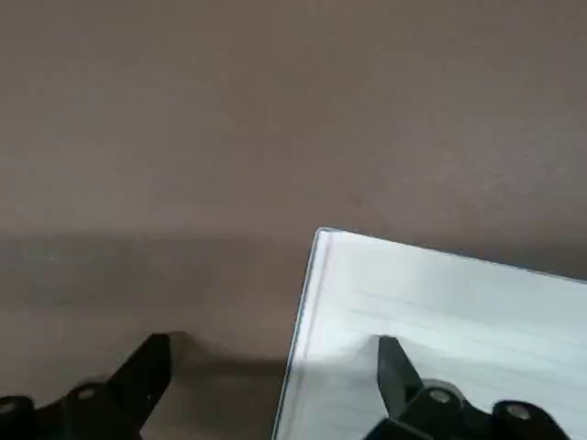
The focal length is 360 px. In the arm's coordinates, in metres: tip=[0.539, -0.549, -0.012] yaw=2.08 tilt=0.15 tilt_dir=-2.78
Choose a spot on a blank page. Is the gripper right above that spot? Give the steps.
Blank page: at (498, 330)
Going straight down, the gripper lands at: (276, 340)
Error right in the image ≈ 0.089 m
Error up in the image ≈ 0.009 m
Image right, in the arm's axes = (cos(yaw), sin(yaw)) = (cos(2.08), sin(2.08)) = (-0.487, 0.873)
Image up, in the arm's axes = (-sin(yaw), cos(yaw)) = (-0.873, -0.487)
Move = error right × image right + error up × image up = 0.089 × (-0.487, 0.873) + 0.009 × (-0.873, -0.487) = (-0.051, 0.073) m
Goal = tip + move = (0.539, -0.549) + (-0.051, 0.073) = (0.488, -0.476) m
Length of the move = √((-0.051)² + 0.073²) = 0.089 m
Lined up (within 0.02 m)? 0.089 ≥ 0.02, so no
